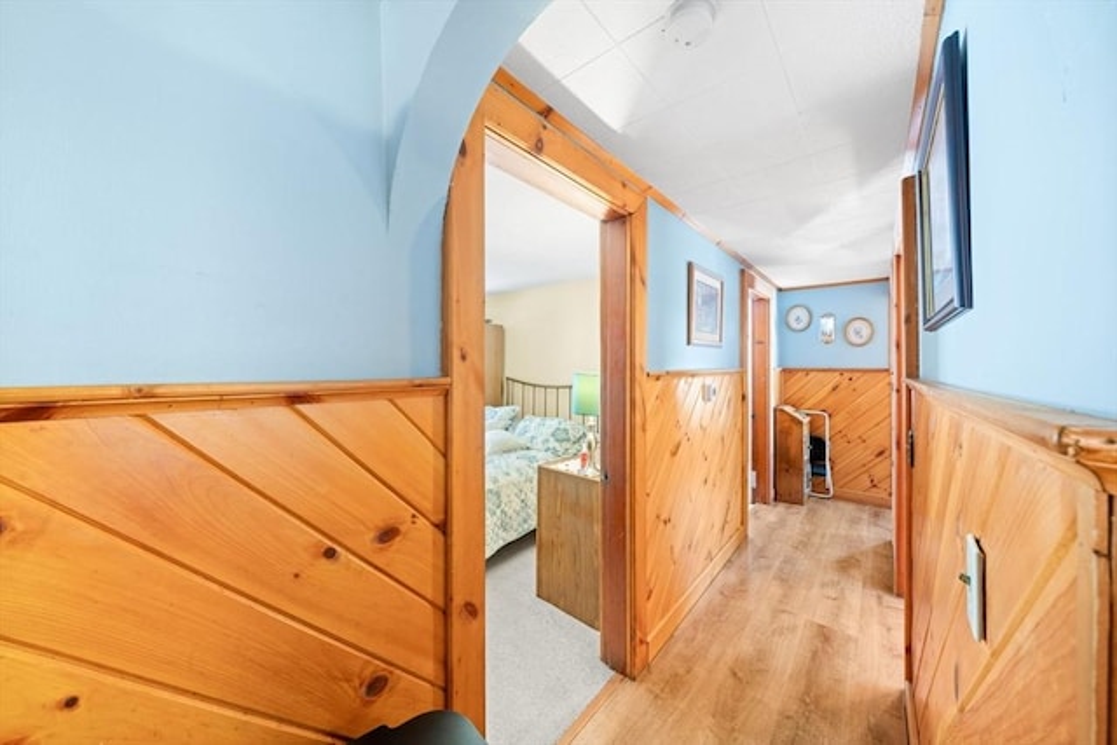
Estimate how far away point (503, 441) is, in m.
3.684
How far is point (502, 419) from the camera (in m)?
4.541
